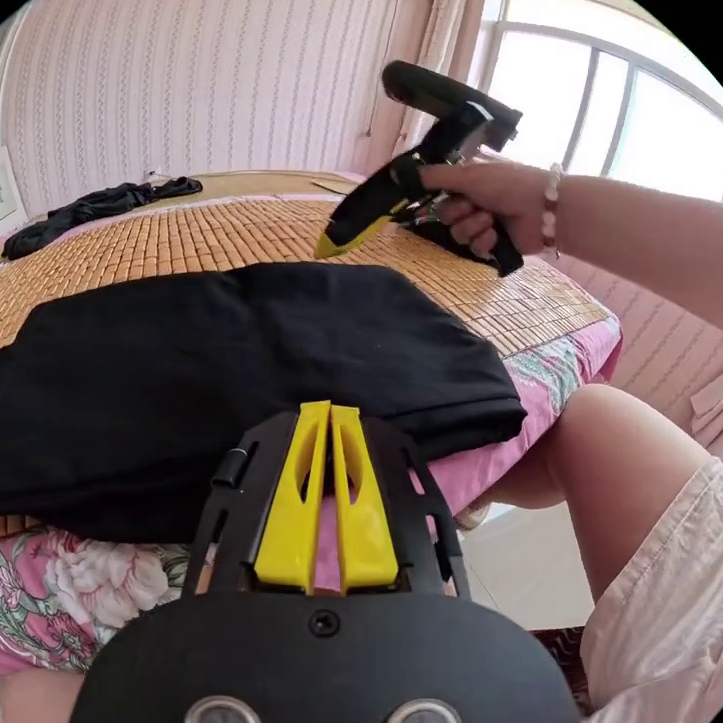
Q: camera distance: point <406, 315> less than point <282, 245>?
A: yep
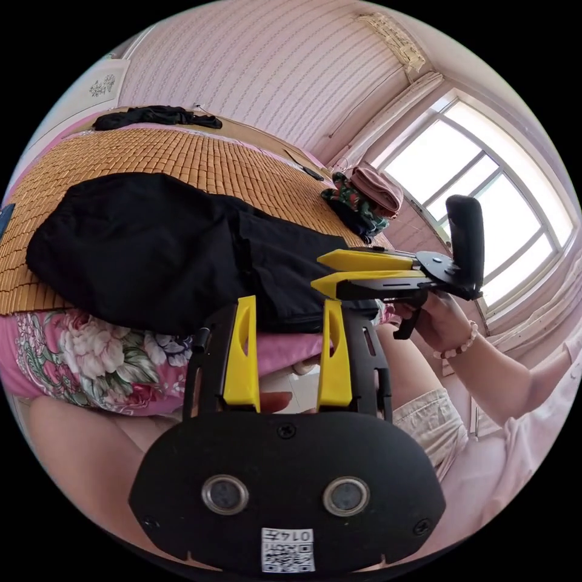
Q: camera distance: point <307, 168> less than point <302, 328>?
A: nope
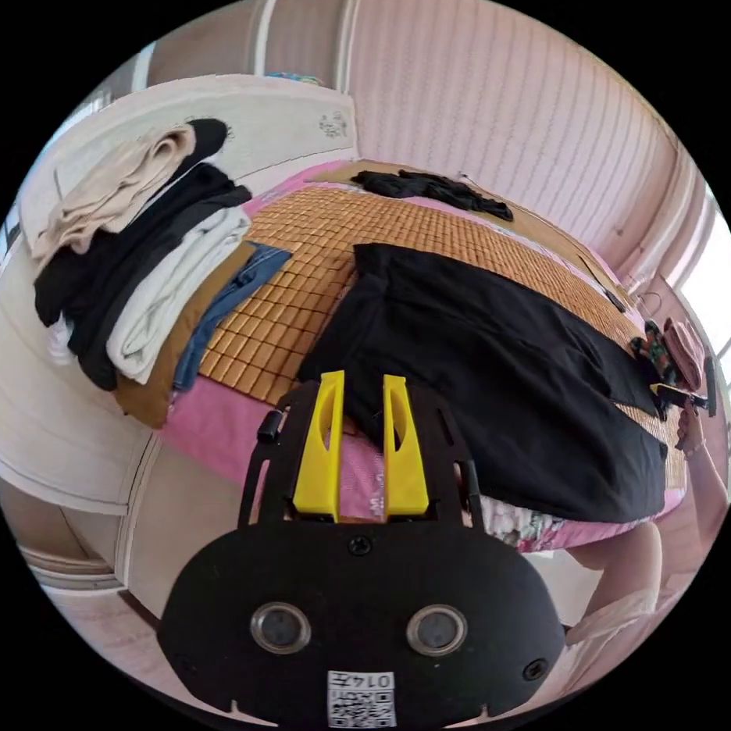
Q: camera distance: point <295, 213> less than point <558, 342>?
A: nope
